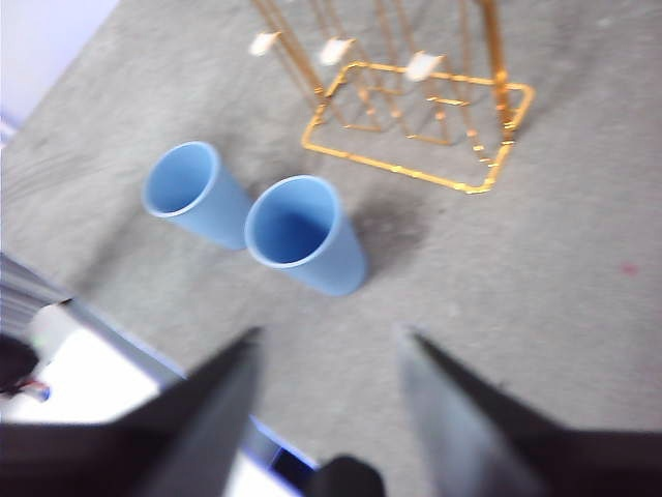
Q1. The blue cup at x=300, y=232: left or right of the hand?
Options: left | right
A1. left

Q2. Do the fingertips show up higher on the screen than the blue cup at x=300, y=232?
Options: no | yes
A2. no

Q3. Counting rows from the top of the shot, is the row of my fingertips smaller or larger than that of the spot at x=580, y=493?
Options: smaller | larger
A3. smaller

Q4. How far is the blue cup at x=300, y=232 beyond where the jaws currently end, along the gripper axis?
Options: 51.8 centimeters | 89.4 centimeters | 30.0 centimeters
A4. 30.0 centimeters

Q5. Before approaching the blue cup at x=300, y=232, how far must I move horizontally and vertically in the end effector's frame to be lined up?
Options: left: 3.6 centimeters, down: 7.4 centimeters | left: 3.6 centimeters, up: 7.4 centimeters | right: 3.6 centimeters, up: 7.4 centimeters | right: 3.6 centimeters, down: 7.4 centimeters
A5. left: 3.6 centimeters, down: 7.4 centimeters

